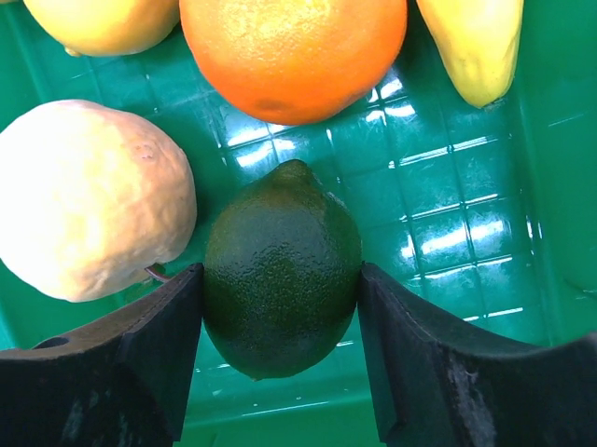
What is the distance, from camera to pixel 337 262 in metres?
0.12

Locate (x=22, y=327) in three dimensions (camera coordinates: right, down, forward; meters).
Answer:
(-0.114, 0.042, 0.148)

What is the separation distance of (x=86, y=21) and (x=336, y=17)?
0.299ft

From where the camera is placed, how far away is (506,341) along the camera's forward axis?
0.239 feet

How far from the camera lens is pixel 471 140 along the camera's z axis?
162 millimetres

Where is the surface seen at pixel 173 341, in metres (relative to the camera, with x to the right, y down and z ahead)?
(-0.031, 0.028, 0.090)

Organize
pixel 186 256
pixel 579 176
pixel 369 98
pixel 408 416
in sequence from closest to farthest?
pixel 408 416
pixel 579 176
pixel 369 98
pixel 186 256

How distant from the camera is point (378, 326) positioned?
9.2cm

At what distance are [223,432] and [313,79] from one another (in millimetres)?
188

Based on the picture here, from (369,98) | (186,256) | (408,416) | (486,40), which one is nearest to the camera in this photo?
(408,416)

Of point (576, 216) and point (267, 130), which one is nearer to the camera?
point (576, 216)

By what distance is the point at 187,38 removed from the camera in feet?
0.39

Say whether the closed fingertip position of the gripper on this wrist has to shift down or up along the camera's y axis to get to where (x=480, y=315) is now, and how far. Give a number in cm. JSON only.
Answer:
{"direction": "down", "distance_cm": 2.4}

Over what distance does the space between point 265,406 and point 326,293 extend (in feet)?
0.40

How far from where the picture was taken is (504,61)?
0.366ft

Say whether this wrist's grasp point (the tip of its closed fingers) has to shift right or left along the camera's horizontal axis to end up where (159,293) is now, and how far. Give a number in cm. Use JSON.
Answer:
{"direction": "left", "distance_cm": 3.5}

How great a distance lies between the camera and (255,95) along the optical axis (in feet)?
0.39

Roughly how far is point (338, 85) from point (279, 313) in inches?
2.88

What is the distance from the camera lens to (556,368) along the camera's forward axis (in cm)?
3.3

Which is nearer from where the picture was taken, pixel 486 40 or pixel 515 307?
pixel 486 40

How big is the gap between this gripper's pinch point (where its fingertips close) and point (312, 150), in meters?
0.06

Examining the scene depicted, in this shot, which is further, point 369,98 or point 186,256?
point 186,256

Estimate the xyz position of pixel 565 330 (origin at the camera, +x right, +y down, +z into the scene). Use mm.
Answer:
(122, 48, 166)

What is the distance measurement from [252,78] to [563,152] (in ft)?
0.39

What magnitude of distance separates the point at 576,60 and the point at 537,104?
0.090ft

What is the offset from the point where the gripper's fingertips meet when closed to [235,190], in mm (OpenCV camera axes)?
(-27, -37, 32)

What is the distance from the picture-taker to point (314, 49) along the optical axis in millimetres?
103
